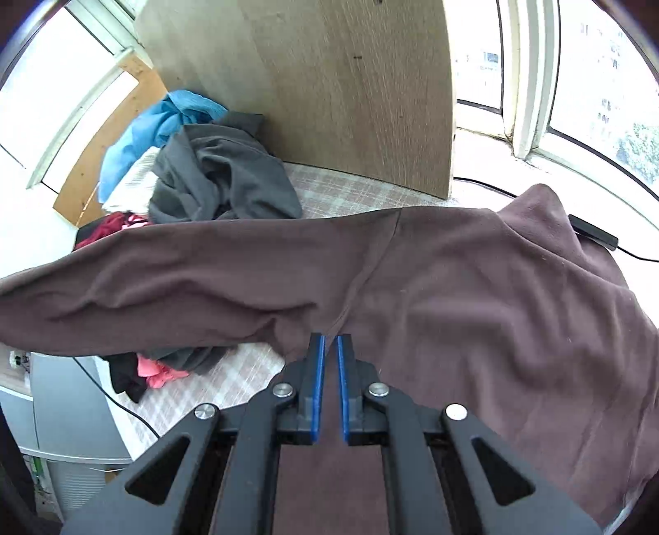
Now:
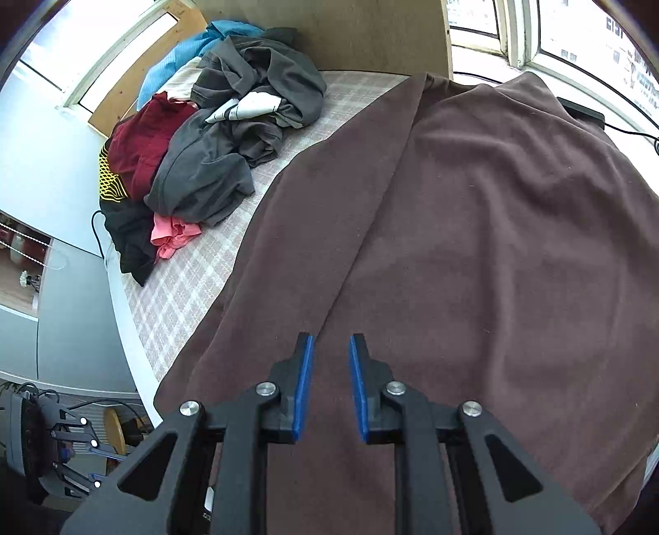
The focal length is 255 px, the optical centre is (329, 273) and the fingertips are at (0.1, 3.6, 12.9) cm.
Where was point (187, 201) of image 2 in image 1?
[168, 356]
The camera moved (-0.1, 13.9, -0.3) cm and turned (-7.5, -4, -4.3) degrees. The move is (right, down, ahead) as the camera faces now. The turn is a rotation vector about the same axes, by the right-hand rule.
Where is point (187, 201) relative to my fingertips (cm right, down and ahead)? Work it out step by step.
In image 1: (168, 356)
Lens distortion: too large to triangulate
Estimated depth ≈ 26.8 cm
Right of the camera ≈ -17.5 cm
Down from the camera ≈ -8.9 cm
From the fingertips = (right, down, depth) - fingertips = (-17.5, -8.9, 26.8) - (0.1, 3.6, 12.9) = (-17.6, -12.5, 13.9) cm
Between the fingers? no
